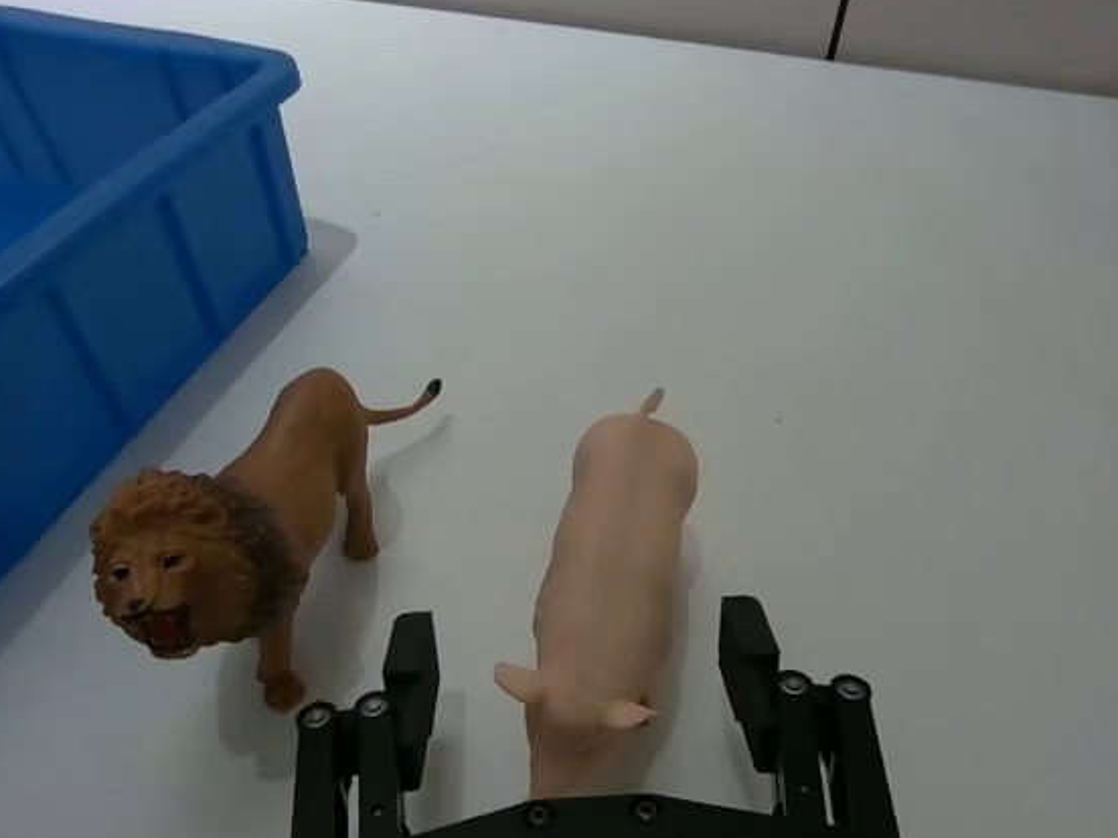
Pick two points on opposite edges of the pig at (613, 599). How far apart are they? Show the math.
Physical size ≈ 2.8 cm
Opposite edges: (545, 574), (672, 621)
Size in the image = sqrt((672 - 545)^2 + (621 - 574)^2) = 135 px
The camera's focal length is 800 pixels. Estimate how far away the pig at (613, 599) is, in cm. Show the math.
Distance from the camera = focal length * physical size / size in the image = 800 * 2.8 / 135 = 16.6 cm
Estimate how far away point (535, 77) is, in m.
0.422
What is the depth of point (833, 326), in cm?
28.2
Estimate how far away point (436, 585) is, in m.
0.209
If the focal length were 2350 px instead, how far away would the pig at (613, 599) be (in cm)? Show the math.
Distance from the camera = focal length * physical size / size in the image = 2350 * 2.8 / 135 = 48.7 cm
